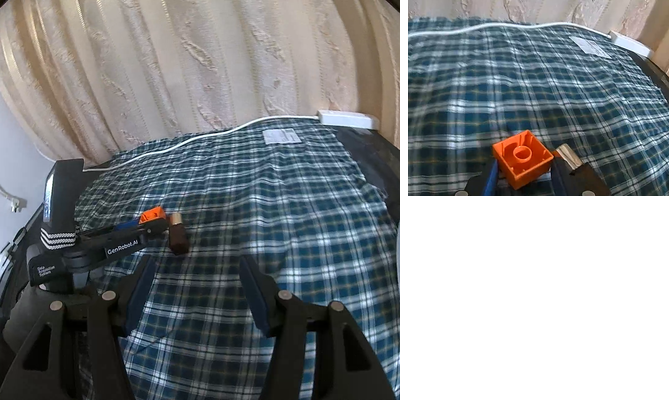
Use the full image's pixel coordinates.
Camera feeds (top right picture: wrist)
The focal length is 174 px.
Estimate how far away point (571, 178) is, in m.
0.093
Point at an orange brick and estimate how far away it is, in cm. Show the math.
Location: (523, 163)
Endpoints: (510, 136), (535, 179)
Size in the image = sqrt((535 - 510)^2 + (179 - 136)^2) = 50 px
Actual size ≈ 3.5 cm
Distance = focal length * actual size / size in the image = 174 * 3.5 / 50 = 12.2 cm
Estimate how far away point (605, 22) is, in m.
0.385
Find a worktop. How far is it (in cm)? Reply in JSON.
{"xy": [441, 103], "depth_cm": 16.0}
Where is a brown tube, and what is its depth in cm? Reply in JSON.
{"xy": [578, 168], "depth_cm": 12.6}
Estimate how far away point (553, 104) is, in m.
0.191
